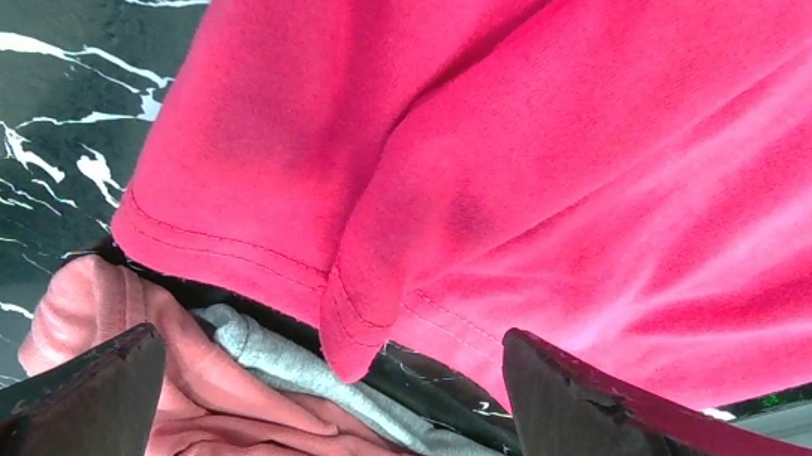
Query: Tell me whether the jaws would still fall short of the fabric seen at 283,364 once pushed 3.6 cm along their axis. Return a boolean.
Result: False
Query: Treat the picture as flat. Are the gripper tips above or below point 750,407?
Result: Above.
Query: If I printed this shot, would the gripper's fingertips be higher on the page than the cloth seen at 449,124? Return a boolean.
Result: False.
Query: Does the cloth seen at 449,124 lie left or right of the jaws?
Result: Right.
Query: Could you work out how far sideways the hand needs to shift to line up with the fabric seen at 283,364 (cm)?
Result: Left 1.9 cm.
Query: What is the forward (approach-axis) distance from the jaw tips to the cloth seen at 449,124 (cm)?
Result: 0.7 cm.
